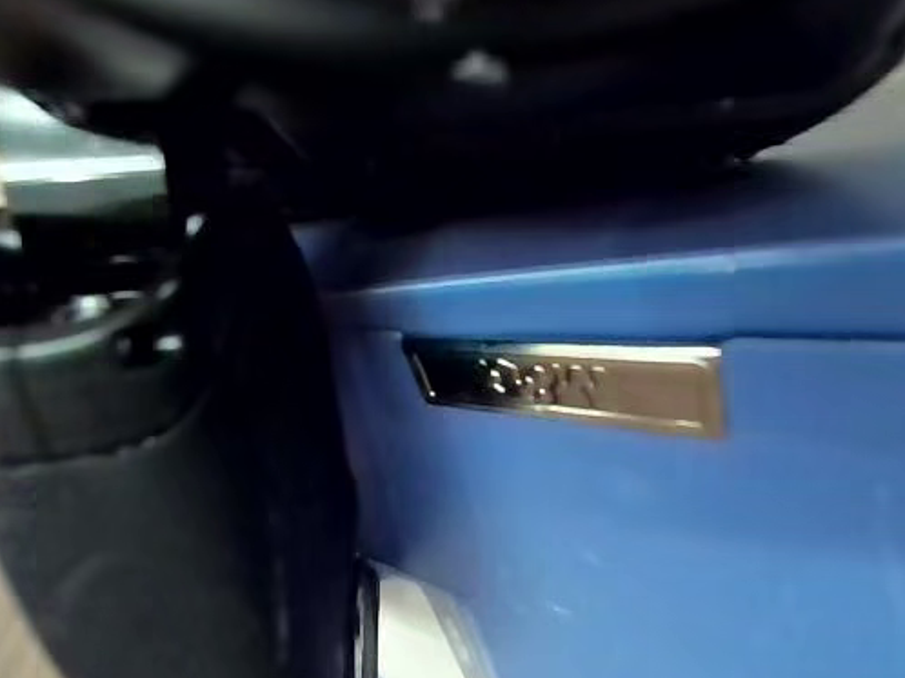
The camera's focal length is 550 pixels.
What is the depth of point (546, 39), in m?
0.047
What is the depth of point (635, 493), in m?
0.071
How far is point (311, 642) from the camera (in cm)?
7.0
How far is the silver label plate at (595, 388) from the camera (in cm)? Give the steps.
Real size ≈ 3.6 cm
Edge pixels: (418, 385), (719, 391)
Apparent size = √((719 − 418)² + (391 − 385)²) = 301 px
Distance from the camera = focal length × real size / apparent size = 550 × 3.6 / 301 = 6.6 cm
